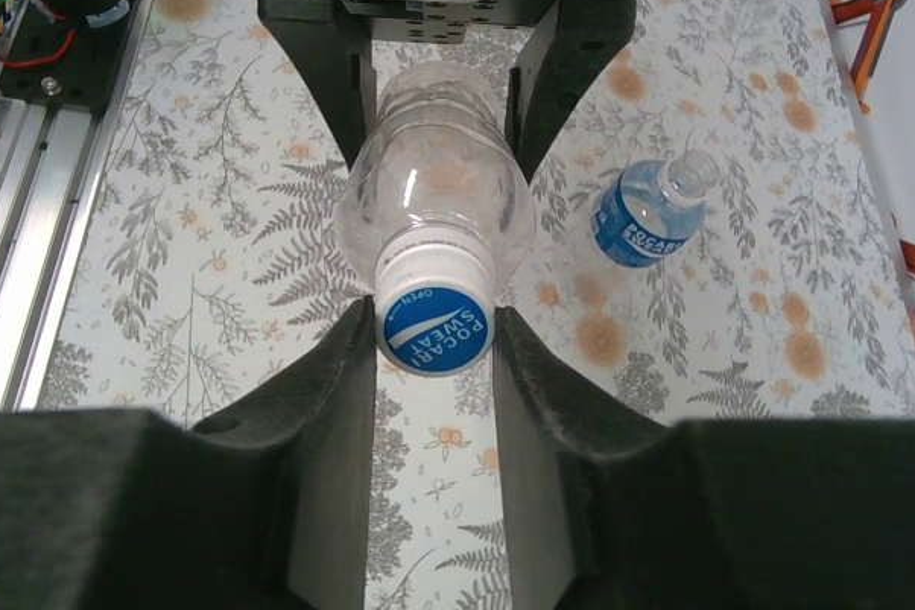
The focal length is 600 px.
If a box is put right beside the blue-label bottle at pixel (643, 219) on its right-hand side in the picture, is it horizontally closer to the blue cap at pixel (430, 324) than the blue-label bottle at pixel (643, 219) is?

No.

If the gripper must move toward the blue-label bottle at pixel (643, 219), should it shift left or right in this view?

Right.

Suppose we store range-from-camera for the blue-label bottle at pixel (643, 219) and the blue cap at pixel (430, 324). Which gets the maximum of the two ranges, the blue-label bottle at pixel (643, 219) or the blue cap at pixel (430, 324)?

The blue-label bottle.

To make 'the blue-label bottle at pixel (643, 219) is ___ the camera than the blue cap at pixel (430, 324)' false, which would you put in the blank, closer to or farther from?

Closer to.

